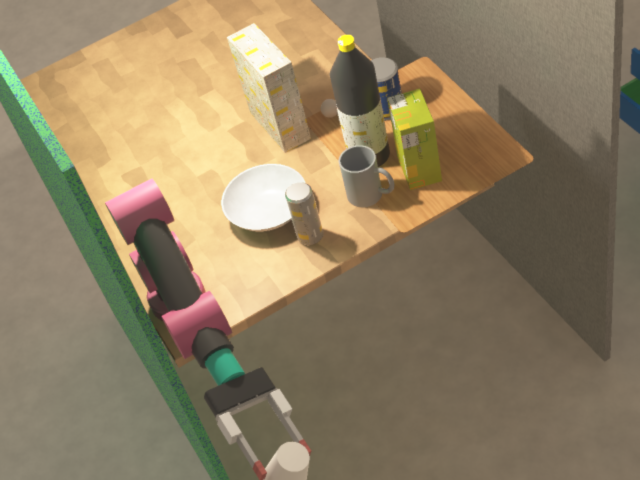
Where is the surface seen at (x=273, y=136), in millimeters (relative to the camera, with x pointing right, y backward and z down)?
(-99, -2423, -221)

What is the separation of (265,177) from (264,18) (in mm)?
546

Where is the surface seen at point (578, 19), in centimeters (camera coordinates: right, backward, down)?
(51.2, -224.8, -43.7)

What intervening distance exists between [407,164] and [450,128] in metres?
0.198

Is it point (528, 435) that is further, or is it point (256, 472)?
point (528, 435)

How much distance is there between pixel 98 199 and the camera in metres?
2.418

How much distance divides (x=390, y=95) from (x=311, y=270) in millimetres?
436

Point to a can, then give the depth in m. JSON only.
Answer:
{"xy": [304, 213], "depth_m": 2.156}

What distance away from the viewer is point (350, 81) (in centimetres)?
215.4

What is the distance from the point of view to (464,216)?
3.416m

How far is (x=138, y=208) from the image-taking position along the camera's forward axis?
193.1 cm

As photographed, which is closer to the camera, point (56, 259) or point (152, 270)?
point (152, 270)

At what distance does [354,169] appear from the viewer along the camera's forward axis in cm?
228.3

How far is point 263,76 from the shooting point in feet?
7.357

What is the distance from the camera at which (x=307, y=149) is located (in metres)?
2.404

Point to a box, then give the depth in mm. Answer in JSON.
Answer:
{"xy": [415, 139], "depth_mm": 2174}

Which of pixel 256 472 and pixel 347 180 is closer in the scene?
pixel 256 472

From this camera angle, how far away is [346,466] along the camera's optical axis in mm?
2953

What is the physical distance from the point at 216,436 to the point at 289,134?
105.2 cm
